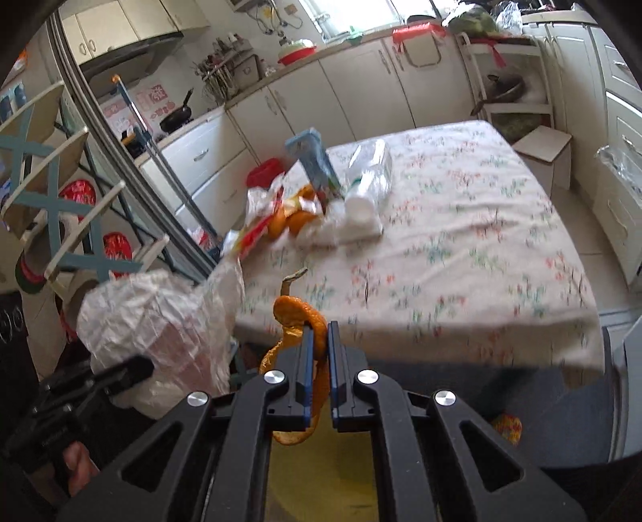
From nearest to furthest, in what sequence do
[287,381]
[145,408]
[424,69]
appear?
[287,381]
[145,408]
[424,69]

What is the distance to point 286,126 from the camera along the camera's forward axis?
1360 mm

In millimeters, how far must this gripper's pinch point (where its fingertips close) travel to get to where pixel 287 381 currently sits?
56

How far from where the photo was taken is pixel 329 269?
27.6cm

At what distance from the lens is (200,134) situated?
3.950ft

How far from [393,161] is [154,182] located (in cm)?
118.2

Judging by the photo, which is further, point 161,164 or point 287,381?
point 161,164

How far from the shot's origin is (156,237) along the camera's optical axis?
48.2 centimetres

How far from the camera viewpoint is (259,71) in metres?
1.41

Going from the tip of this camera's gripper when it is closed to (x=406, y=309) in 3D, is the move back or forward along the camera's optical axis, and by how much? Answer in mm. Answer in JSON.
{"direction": "forward", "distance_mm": 66}

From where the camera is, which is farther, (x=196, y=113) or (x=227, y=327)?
(x=196, y=113)

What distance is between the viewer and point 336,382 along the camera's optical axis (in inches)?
3.00

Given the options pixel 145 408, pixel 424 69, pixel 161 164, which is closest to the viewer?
pixel 145 408

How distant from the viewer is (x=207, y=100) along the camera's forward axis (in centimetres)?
163.2

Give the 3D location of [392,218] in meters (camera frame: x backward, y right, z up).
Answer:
(-0.292, 0.089, 0.063)

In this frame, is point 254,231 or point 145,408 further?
point 254,231

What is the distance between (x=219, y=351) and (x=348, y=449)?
435mm

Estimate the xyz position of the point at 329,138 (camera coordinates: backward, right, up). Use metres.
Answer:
(-1.351, 0.053, 0.795)

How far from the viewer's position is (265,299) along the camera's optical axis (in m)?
0.28

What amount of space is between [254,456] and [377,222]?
27.6 centimetres

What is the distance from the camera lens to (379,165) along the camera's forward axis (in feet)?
1.00

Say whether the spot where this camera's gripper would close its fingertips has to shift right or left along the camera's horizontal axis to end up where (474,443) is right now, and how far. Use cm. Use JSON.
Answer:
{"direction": "right", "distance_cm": 4.2}

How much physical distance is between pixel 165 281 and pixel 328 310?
147 millimetres

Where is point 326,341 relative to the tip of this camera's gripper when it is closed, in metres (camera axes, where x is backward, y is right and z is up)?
(0.019, 0.001, 0.004)

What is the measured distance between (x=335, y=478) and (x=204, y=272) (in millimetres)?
711

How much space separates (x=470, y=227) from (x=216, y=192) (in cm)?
143.6

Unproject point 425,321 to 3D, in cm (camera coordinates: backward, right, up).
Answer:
(-17.9, 8.2, -4.1)
